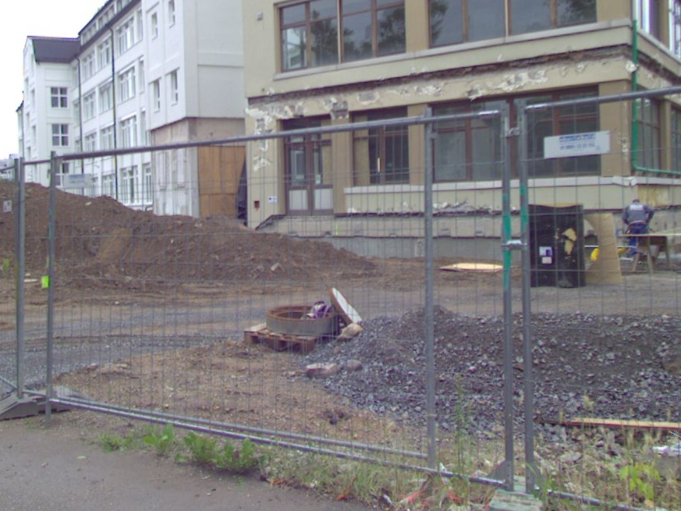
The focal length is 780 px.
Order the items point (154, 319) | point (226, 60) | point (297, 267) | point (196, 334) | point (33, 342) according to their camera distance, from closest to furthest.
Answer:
1. point (33, 342)
2. point (196, 334)
3. point (154, 319)
4. point (297, 267)
5. point (226, 60)

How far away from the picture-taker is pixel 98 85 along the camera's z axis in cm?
6839

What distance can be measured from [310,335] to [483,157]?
78.4 feet

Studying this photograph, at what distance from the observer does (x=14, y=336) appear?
33.6 ft

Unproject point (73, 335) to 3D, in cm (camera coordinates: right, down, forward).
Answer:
(-357, 106, 1010)

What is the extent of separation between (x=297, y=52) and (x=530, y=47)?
11208 mm

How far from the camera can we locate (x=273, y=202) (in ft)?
94.7

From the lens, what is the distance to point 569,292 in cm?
1463

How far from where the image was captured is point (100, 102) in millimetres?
69583

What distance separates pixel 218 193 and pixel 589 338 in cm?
3566

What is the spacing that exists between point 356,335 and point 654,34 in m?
23.7

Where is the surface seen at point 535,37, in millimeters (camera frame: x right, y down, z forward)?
(5599, -6246, 23656)

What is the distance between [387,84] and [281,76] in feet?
13.8

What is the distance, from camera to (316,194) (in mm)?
28306

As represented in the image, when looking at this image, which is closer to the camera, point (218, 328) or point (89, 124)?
point (218, 328)

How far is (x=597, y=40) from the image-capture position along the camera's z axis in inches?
901

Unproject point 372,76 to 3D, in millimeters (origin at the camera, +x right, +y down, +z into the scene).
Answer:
(1021, -5880, 26392)

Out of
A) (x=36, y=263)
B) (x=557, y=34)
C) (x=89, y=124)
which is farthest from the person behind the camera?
(x=89, y=124)

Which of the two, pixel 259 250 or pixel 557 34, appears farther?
pixel 557 34

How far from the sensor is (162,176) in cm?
4419

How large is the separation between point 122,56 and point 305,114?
39.1 meters

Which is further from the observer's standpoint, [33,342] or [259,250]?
[259,250]

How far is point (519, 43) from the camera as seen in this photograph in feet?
78.6
